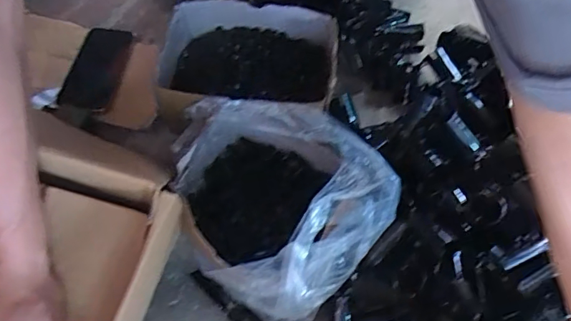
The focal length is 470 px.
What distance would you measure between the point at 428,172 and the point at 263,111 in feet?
0.62

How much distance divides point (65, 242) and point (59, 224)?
0.02 meters

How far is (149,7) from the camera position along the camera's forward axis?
2.349ft

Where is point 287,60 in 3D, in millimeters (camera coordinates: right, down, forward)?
(3, -131, 611)

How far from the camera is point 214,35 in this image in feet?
2.08

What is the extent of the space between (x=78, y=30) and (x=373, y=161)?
0.48m

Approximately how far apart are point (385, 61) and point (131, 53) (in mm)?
362

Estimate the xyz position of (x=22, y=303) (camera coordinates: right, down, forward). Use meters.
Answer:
(-0.223, 0.121, 0.404)

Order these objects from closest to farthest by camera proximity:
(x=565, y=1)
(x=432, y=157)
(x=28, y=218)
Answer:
(x=565, y=1)
(x=28, y=218)
(x=432, y=157)

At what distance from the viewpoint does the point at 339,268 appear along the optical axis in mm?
426

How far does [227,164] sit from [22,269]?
0.787 feet

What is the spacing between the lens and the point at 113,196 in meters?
0.47

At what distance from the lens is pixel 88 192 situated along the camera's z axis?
0.46m

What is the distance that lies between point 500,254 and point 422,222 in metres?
0.08

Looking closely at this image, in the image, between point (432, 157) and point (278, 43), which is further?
point (278, 43)

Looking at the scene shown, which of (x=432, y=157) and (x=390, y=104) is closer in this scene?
(x=432, y=157)

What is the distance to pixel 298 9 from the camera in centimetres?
58.5

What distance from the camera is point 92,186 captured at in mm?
460

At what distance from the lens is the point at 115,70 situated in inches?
26.21

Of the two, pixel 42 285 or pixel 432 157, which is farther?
pixel 432 157

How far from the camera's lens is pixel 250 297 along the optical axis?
0.45m

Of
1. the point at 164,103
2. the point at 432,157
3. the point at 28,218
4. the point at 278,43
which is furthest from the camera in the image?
the point at 278,43

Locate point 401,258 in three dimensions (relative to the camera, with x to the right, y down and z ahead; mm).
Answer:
(117, 99, 469)
